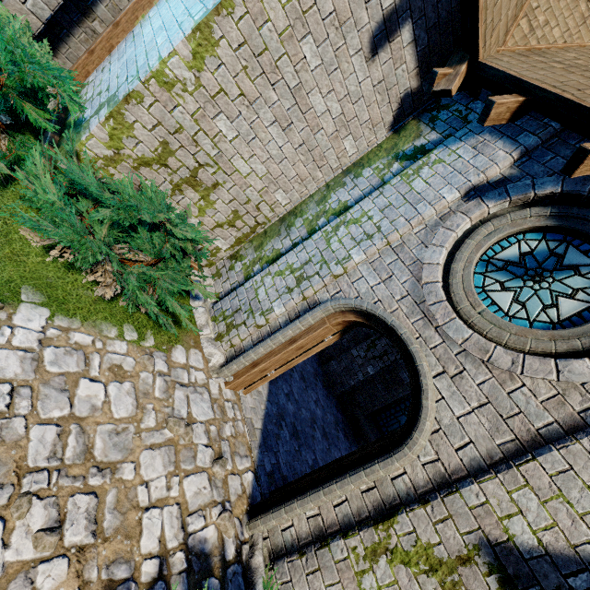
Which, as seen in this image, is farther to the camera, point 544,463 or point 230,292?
point 230,292

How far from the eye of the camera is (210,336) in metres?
5.18

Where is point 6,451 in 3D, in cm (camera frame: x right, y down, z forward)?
(-235, 128, 241)

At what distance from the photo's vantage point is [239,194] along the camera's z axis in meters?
5.26

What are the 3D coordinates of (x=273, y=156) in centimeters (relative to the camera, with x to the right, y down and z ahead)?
(-36, -232, 493)

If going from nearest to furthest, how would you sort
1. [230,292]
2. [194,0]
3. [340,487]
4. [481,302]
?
[340,487] < [481,302] < [194,0] < [230,292]

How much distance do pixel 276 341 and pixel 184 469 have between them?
198cm

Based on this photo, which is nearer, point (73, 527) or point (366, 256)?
point (73, 527)

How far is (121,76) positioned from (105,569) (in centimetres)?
571

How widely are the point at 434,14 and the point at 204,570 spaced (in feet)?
24.4

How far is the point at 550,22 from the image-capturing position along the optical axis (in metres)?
5.21

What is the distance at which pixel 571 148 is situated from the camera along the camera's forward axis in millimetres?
3656

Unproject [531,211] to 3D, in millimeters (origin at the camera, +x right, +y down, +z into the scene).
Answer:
(2945, -1039, 3674)

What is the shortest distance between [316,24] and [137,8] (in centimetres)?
348

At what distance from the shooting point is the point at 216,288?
6.01m

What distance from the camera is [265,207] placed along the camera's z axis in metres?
5.66

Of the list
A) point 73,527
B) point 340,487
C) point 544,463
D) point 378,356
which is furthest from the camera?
point 378,356

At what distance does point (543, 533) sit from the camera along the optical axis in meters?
2.46

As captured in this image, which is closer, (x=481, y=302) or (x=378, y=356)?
(x=481, y=302)

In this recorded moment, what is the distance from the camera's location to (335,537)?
3184 millimetres

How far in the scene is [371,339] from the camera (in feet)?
30.9

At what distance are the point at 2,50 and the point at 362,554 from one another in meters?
7.00

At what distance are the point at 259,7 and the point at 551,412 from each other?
17.7 ft
